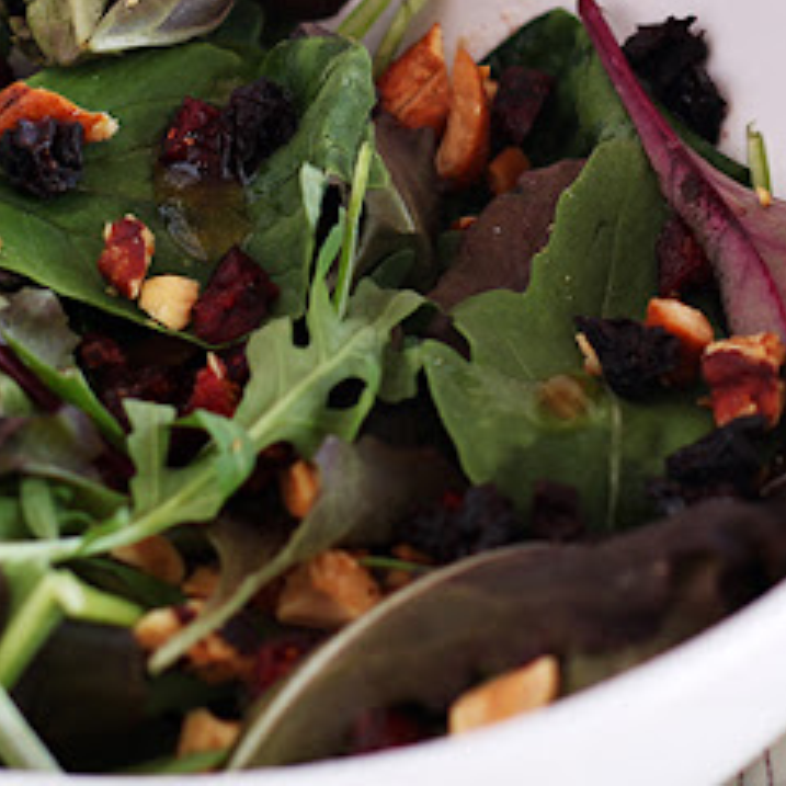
How much jaw opening does the green arugula leaf at pixel (550, 356) require?

3.0 centimeters wide.

Any idea how far the chopped walnut piece at pixel (34, 110) is from the dark purple lettuce leaf at pixel (554, 610)?

roughly 9.1 centimeters

